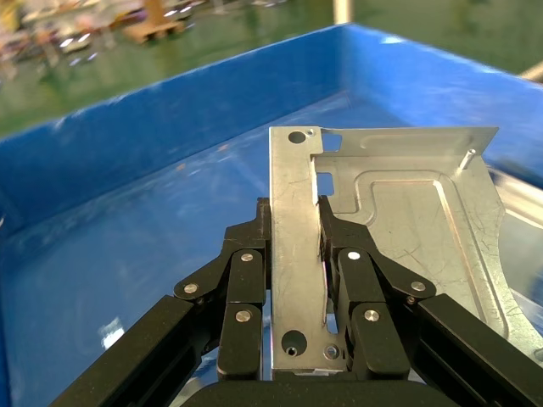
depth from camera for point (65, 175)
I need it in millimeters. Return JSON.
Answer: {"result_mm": 354}
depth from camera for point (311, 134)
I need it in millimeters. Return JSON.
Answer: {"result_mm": 187}
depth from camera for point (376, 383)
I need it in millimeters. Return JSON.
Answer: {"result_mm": 70}
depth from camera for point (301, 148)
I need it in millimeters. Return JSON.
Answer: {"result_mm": 180}
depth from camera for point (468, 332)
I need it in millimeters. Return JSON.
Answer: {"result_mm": 89}
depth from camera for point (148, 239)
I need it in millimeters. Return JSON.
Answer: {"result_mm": 326}
